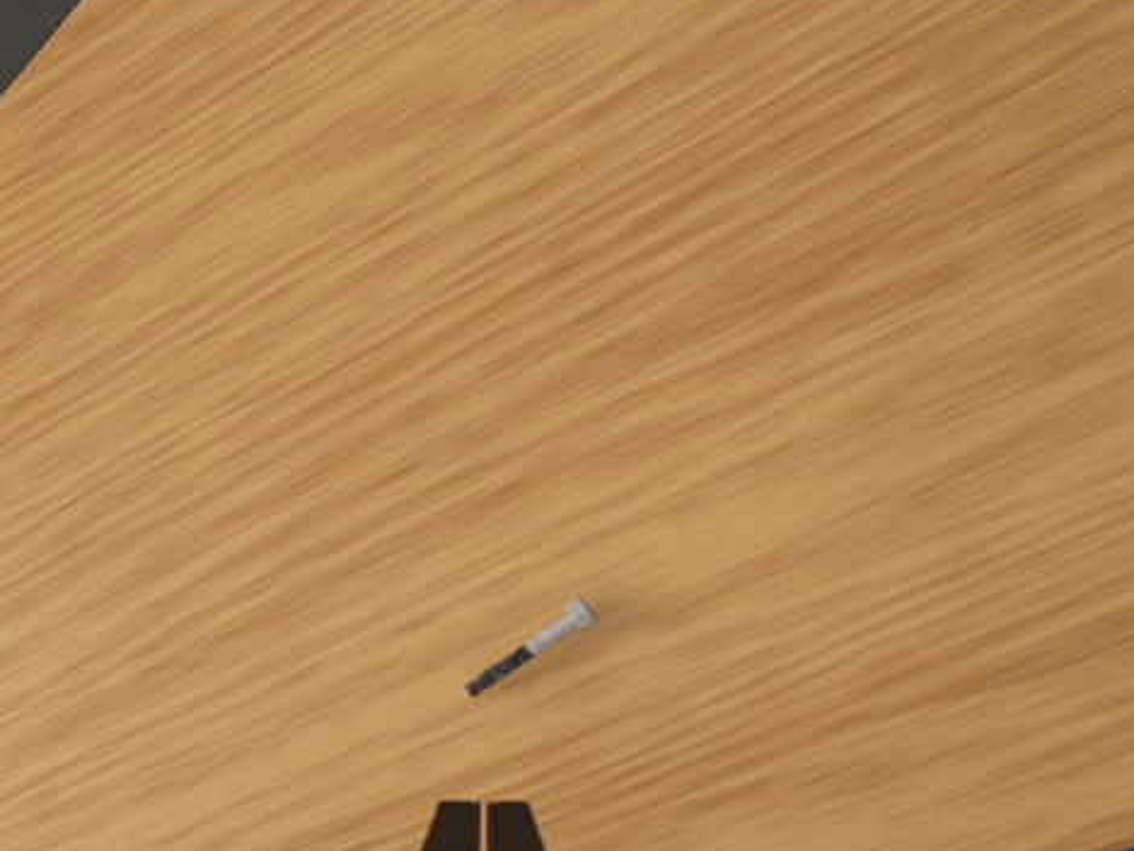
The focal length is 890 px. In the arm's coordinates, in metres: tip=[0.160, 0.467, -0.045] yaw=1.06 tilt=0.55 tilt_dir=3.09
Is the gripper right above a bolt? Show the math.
Bolt: at (535, 644)
Going straight down, the gripper lands at: (527, 794)
Error right in the picture ≈ 0.001 m
Error up in the picture ≈ 0.025 m
Picture right, in the arm's axes = (cos(yaw), sin(yaw)) = (cos(1.06), sin(1.06)) = (0.489, 0.872)
Picture up, in the arm's axes = (-sin(yaw), cos(yaw)) = (-0.872, 0.489)
Move = error right * picture right + error up * picture up = 0.001 * (0.489, 0.872) + 0.025 * (-0.872, 0.489) = (-0.021, 0.013) m
Target = tip + move = (0.160, 0.467) + (-0.021, 0.013) = (0.139, 0.480) m
Distance to move = sqrt((-0.021)^2 + 0.013^2) = 0.025 m
Lined up (within 0.02 m)? 0.025 >= 0.02, so no
